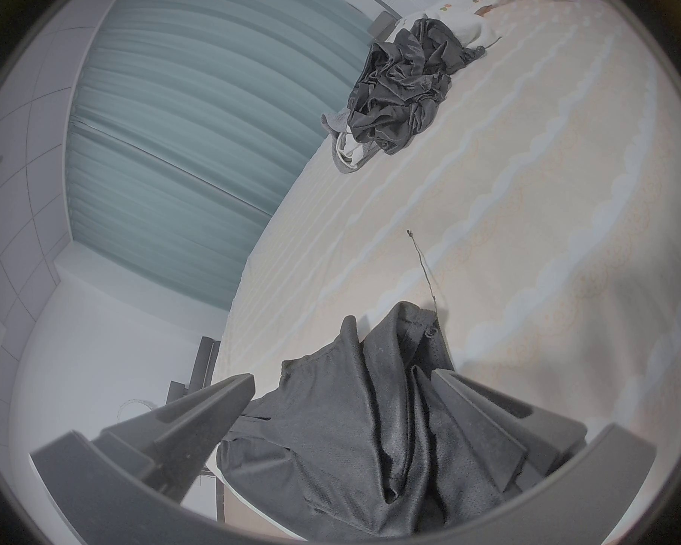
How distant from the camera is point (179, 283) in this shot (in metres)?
1.997

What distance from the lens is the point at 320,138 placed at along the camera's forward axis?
1296 millimetres

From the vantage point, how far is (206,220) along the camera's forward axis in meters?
1.566

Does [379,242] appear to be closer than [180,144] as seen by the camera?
Yes

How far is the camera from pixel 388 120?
0.239 m

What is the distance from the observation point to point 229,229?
5.531 feet

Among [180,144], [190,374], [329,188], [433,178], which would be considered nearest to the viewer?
[433,178]

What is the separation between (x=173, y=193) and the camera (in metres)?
1.312

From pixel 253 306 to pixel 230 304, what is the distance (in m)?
2.166

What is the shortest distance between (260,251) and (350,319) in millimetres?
991

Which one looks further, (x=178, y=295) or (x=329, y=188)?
(x=178, y=295)

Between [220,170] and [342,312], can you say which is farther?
[220,170]

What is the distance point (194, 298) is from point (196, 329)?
42.9 cm

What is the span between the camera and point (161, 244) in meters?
1.601

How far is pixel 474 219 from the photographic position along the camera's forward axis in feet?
0.437

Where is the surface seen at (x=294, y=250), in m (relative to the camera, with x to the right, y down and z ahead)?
(-0.114, -0.054, 0.478)

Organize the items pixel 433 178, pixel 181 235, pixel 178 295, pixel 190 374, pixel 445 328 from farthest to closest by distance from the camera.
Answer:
pixel 178 295 → pixel 190 374 → pixel 181 235 → pixel 433 178 → pixel 445 328

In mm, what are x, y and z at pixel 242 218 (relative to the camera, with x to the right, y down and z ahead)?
(-889, -496, 1638)

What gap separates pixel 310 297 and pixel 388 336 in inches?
7.71

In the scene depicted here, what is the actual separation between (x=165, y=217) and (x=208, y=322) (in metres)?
1.434

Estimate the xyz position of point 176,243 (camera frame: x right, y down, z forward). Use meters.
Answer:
(-1.696, -0.318, 1.640)

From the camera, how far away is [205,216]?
60.57 inches

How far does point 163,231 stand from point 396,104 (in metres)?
2.268
